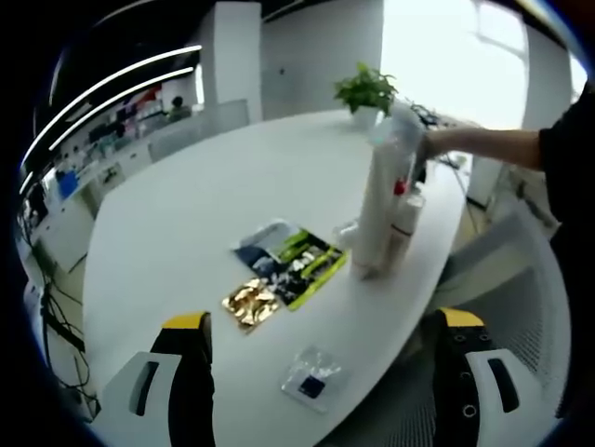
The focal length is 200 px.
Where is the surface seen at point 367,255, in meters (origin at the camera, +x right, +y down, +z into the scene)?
(0.061, 0.031, 0.231)

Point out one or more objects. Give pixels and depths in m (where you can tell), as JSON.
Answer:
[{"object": "slim bottle", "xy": [405, 219], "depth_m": 0.212}, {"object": "tall white bottle", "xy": [381, 200], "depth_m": 0.179}, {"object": "potted plant", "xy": [365, 93], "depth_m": 0.765}, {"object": "small clear packet", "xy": [314, 377]}]

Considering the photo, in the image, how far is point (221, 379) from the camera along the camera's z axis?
158mm

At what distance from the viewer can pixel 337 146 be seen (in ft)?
2.242

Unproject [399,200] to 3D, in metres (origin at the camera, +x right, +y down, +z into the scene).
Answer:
(0.094, -0.033, 0.212)

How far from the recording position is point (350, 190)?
0.444 meters

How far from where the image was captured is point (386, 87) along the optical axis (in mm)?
755

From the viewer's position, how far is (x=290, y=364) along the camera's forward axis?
0.596ft

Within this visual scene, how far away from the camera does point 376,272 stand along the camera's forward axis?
10.83 inches

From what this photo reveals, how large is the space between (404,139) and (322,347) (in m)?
0.278

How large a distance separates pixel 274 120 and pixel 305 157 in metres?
0.746

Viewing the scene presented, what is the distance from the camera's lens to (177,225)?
35.2 centimetres

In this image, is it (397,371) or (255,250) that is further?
(255,250)

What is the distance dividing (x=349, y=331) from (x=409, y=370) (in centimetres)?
9.2

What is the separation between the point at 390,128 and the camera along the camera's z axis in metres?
0.228

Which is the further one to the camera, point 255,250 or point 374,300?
point 255,250

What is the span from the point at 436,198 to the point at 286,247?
1.271ft

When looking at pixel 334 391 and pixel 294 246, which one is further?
pixel 294 246
